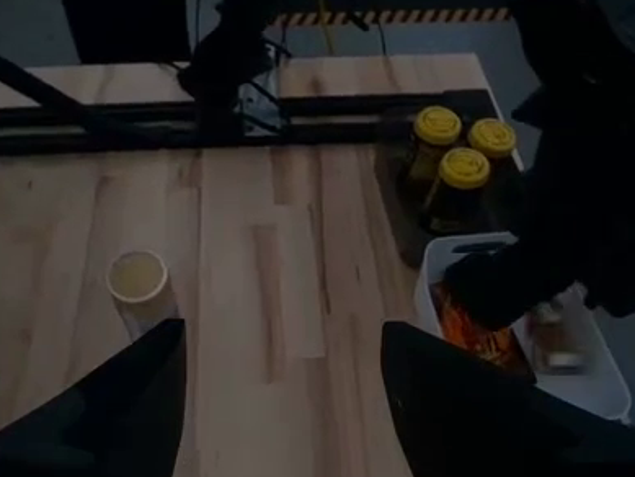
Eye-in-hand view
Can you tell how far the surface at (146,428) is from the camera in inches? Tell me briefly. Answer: Maybe 2.8 inches.
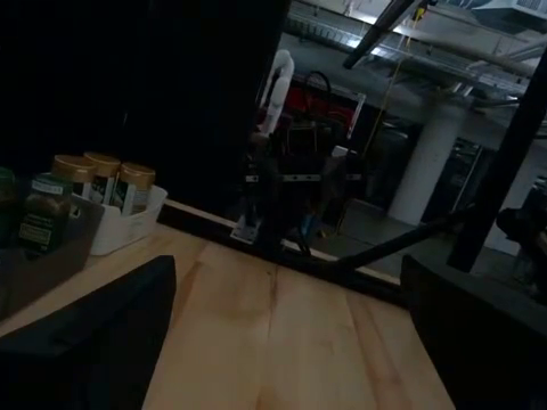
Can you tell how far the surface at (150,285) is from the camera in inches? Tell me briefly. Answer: Maybe 3.3 inches.
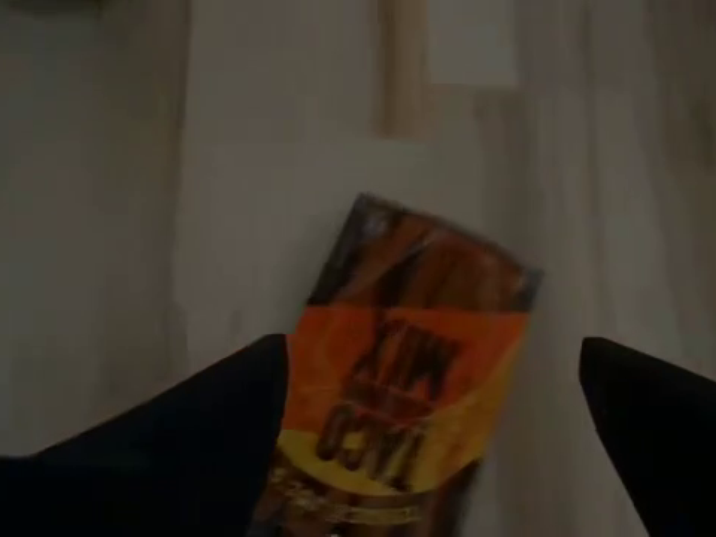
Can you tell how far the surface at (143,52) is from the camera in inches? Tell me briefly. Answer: Maybe 7.0 inches.
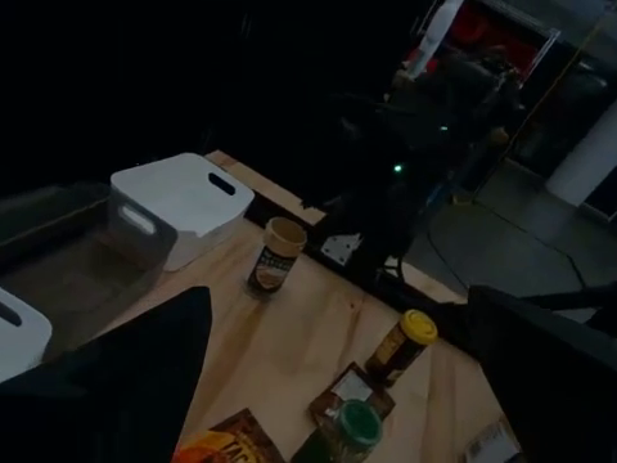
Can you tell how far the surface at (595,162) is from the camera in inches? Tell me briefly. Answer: Maybe 191.8 inches.
